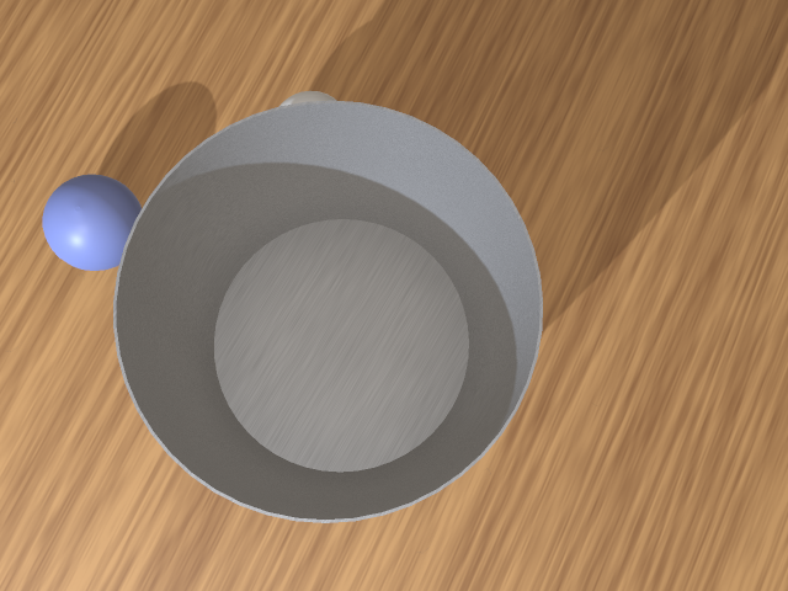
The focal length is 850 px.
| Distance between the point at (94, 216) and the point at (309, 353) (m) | 0.128 m |
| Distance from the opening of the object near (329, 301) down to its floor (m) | 0.116 m |
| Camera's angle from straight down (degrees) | 11 degrees |
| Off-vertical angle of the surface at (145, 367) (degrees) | 4 degrees |
